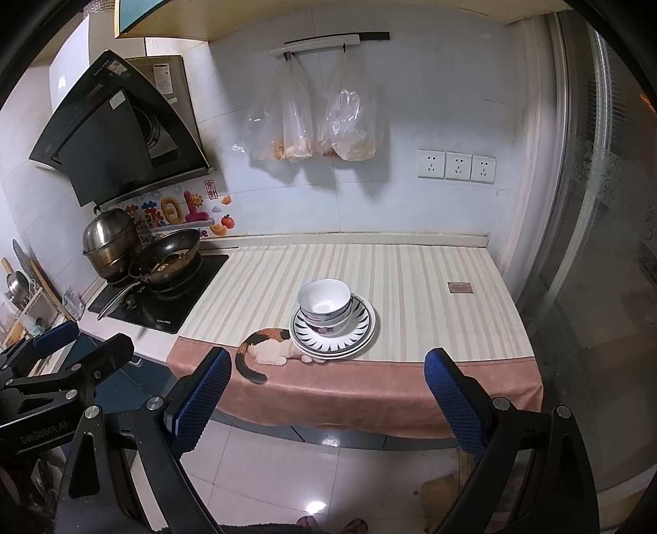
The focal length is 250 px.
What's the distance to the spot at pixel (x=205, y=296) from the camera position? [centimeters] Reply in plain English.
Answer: The z-distance from the camera to the spot at pixel (x=205, y=296) is 78.4 centimeters.
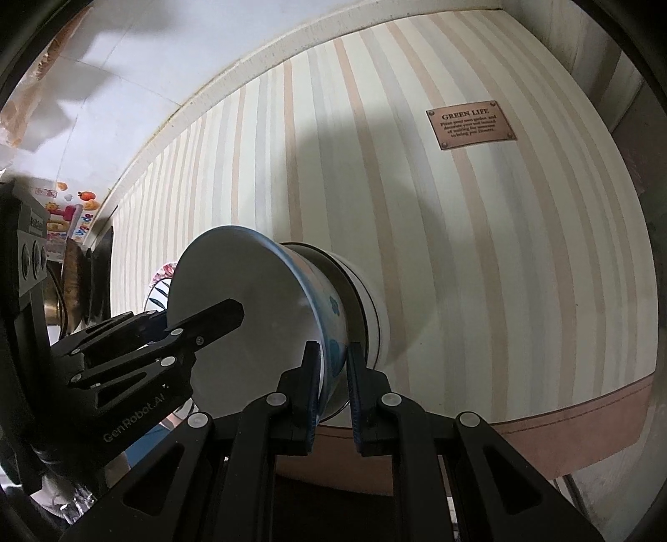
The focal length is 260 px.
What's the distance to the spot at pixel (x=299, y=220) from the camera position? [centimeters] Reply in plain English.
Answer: The z-distance from the camera to the spot at pixel (x=299, y=220) is 24.1 centimeters.
